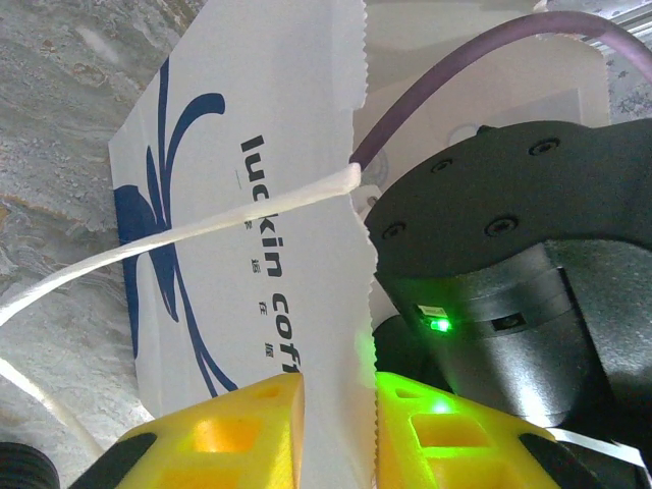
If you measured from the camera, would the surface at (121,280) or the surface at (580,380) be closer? The surface at (580,380)
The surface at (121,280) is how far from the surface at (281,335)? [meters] 0.25 metres
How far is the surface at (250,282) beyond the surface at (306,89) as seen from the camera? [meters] 0.04 metres
